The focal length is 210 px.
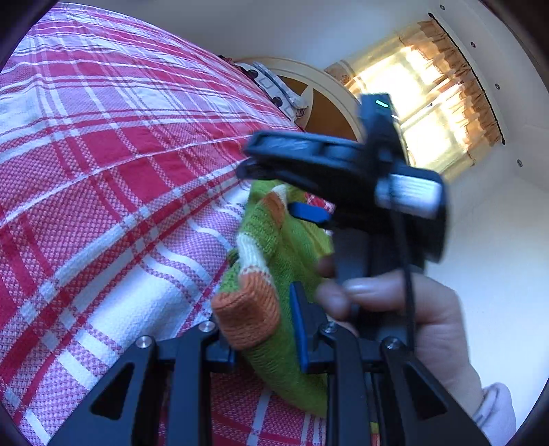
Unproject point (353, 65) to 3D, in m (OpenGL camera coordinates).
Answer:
(0.707, 1.390, -1.202)

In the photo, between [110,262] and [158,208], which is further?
[158,208]

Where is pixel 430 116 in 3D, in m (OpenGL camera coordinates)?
(1.434, 1.038, -1.210)

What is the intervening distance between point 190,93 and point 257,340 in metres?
0.337

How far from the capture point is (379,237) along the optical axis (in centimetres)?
12.8

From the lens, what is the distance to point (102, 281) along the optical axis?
2.86 inches

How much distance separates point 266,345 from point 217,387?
3.6cm

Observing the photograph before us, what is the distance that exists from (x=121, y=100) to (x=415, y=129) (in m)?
2.016

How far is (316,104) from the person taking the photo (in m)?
1.436

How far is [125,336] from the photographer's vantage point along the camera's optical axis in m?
0.068

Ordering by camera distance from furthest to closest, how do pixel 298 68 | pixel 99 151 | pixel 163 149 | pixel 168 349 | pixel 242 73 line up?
pixel 298 68
pixel 242 73
pixel 163 149
pixel 99 151
pixel 168 349

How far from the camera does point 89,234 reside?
0.075 metres

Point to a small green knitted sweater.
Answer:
(292,260)

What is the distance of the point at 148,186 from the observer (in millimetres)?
118

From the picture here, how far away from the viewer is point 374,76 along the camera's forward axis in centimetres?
120.7

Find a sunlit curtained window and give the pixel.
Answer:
(428, 102)

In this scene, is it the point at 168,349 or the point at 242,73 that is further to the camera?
the point at 242,73

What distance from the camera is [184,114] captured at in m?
0.204

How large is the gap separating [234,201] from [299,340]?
0.462ft
